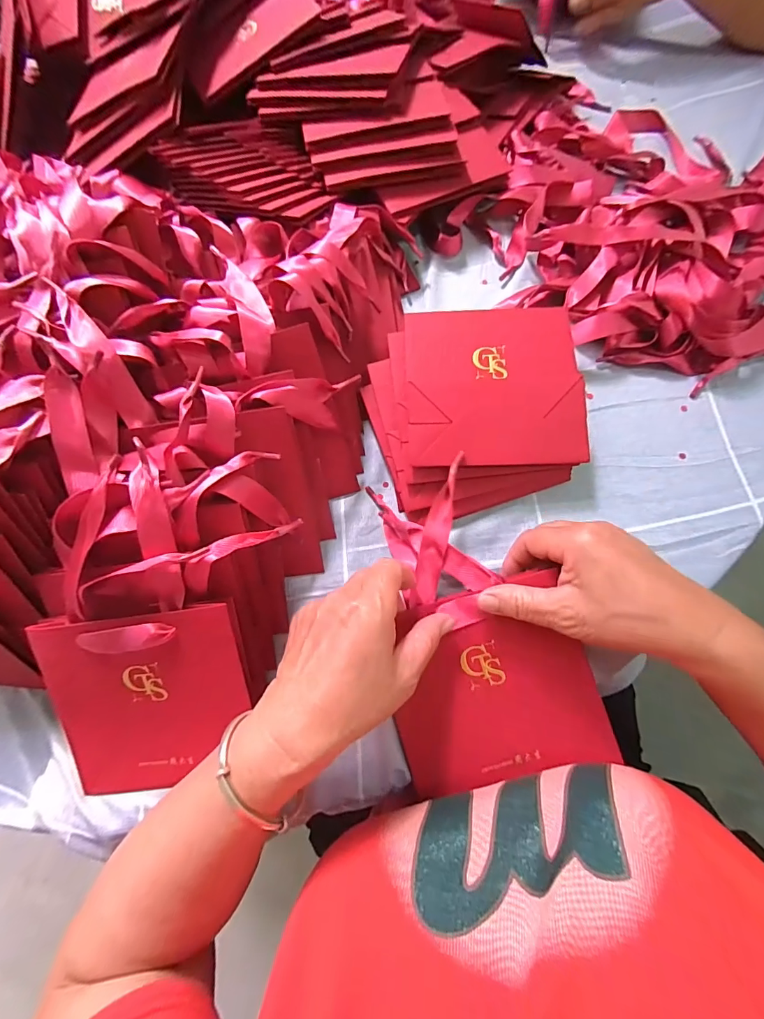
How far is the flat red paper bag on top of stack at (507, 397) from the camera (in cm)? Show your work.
Opposite edges: (405, 394), (585, 394)
Actual size ≈ 14.7 cm
Size in the image = 585 - 405 = 180 px
Focal length ≈ 400 px
Depth = focal length · actual size / size in the image = 400 · 14.7 / 180 = 32.7 cm
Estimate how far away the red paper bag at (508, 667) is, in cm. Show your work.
Opposite edges: (458, 456), (567, 764)
Actual size ≈ 23.9 cm
Size in the image = √((567 - 458)² + (764 - 456)²) = 327 px
Depth = focal length · actual size / size in the image = 400 · 23.9 / 327 = 29.2 cm
